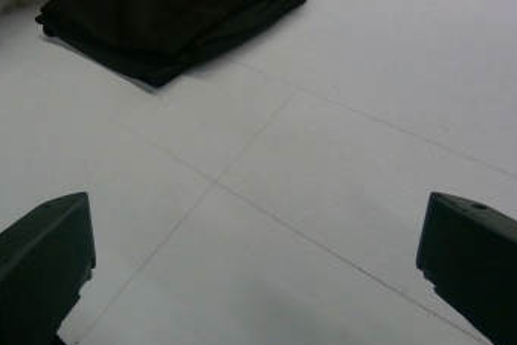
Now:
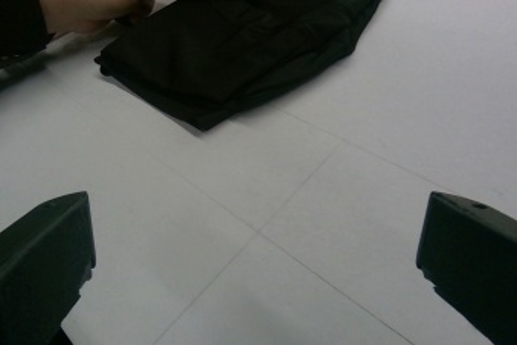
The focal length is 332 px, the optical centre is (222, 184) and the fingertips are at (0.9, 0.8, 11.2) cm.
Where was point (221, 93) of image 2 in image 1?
[173, 48]
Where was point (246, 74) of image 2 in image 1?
[197, 25]
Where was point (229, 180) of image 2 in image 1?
[185, 135]
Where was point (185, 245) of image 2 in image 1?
[143, 200]
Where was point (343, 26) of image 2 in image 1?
out of view
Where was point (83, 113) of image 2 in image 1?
[27, 77]
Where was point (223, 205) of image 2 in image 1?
[179, 159]
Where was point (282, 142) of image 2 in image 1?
[238, 94]
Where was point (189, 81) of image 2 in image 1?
[138, 36]
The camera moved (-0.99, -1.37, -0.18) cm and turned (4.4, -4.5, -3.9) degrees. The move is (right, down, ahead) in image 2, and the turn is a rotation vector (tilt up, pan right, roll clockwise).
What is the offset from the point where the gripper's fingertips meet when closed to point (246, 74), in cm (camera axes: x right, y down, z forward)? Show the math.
Match in image 1: (197, 25)
Lens distortion: small
With the camera's turn undone = (197, 25) rotated by (-4.4, 4.5, 3.9) degrees = (233, 55)
Disparity in y = 55 - 74 = -19 px
Pixels from centre = 55 - 184 = -129 px
Depth = (focal length * move down - pixels from centre * move ahead) / disparity = (332 * (-1.37) - (-129) * (-0.18)) / (-19) = (-454.84 - 23.22) / (-19) = -478.06 / (-19) = 25.2 cm
Right of the camera = (x - centre x) * depth / focal length = (246 - 222) * 25.2 / 332 = 1.8 cm
Down from the camera = (y - centre y) * depth / focal length = (74 - 184) * 25.2 / 332 = -8.3 cm
Offset = (right, down, depth) - fingertips = (1.8, -8.3, 25.2) - (0.9, 0.8, 11.2) = (0.9, -9.1, 14.0) cm
Would closing now pinch that exact spot? no
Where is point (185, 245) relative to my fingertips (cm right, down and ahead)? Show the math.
Match in image 1: (143, 200)
Lens distortion: small
With the camera's turn undone = (143, 200) rotated by (-4.4, 4.5, 3.9) degrees = (168, 221)
Disparity in y = 221 - 245 = -24 px
Pixels from centre = 221 - 184 = 37 px
Depth = (focal length * move down - pixels from centre * move ahead) / disparity = (332 * (-1.37) - 37 * (-0.18)) / (-24) = (-454.84 - (-6.66)) / (-24) = -448.18 / (-24) = 18.7 cm
Right of the camera = (x - centre x) * depth / focal length = (185 - 222) * 18.7 / 332 = -2.1 cm
Down from the camera = (y - centre y) * depth / focal length = (245 - 184) * 18.7 / 332 = 3.4 cm
Offset = (right, down, depth) - fingertips = (-2.1, 3.4, 18.7) - (0.9, 0.8, 11.2) = (-3.0, 2.6, 7.5) cm
Would closing now pinch that exact spot? no
